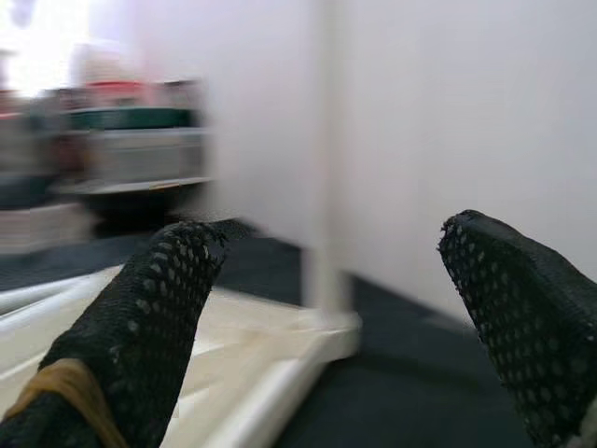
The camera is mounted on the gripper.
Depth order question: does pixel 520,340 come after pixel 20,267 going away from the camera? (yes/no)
no

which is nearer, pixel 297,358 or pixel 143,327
Pixel 143,327.

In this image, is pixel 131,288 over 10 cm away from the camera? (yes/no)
no

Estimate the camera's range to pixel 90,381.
Pixel 90,381 sits about 5.7 cm away.

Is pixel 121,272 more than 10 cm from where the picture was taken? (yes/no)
no

